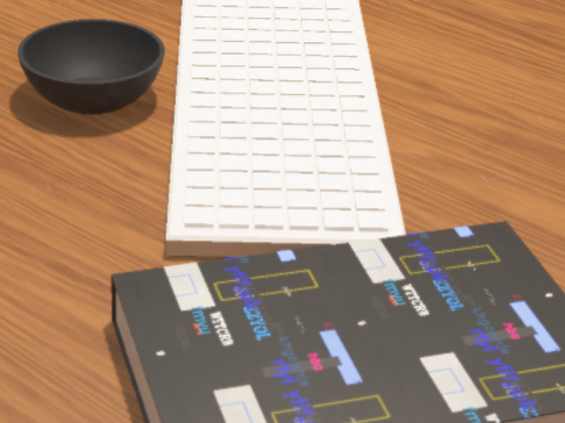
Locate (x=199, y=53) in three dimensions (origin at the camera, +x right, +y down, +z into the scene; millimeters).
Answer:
(-56, -106, 902)

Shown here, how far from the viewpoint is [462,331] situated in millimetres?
641

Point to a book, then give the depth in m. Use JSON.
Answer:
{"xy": [361, 370], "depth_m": 0.613}

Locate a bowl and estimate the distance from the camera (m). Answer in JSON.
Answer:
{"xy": [91, 61], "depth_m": 0.897}

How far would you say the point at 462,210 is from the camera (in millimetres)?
786

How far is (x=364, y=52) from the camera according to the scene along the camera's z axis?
922 millimetres

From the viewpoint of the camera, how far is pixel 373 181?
0.775 metres

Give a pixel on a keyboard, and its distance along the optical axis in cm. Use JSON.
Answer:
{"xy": [275, 121], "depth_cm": 82.9}

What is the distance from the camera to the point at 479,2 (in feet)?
3.402

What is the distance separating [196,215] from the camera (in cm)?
73.6

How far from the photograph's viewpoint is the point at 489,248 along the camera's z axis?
70.1 centimetres

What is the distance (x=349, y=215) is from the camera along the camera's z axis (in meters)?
0.744
